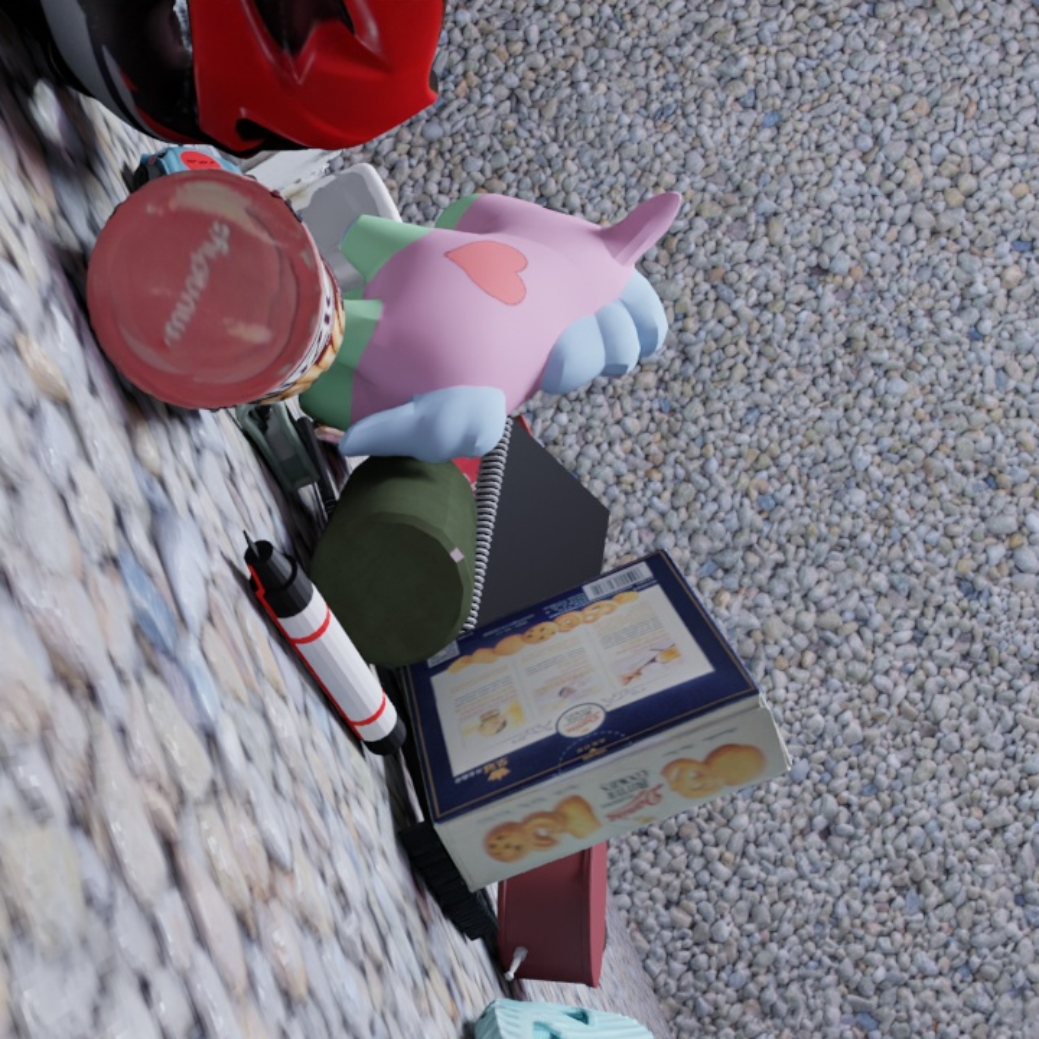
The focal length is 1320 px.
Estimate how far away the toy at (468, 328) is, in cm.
66.3
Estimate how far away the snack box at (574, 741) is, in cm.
59.4
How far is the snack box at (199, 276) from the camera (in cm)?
45.2
